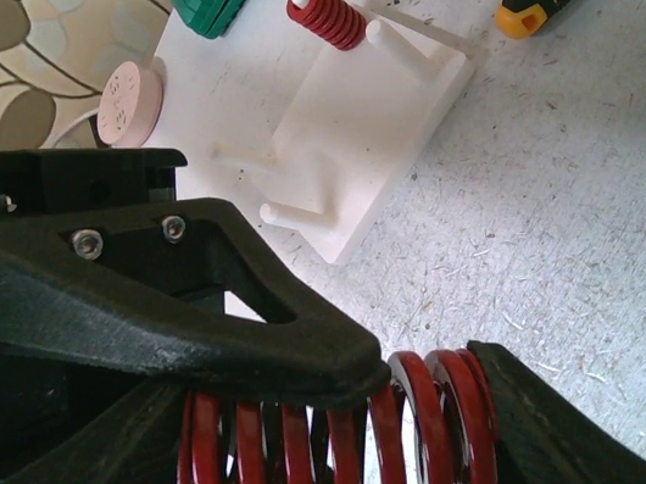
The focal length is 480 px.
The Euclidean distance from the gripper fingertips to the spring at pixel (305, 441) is 1.7 cm.
